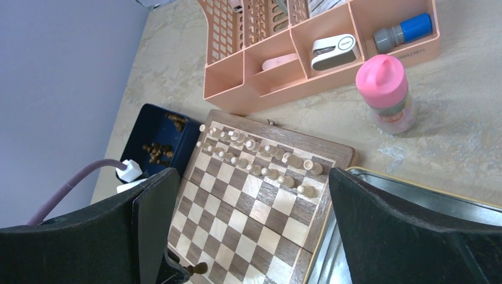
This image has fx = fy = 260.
left or right from the fingertips to the board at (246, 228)	Left
fingertips to the pink-lidded jar	155 mm
forward gap from fingertips along the gripper's axis to the board	63 mm
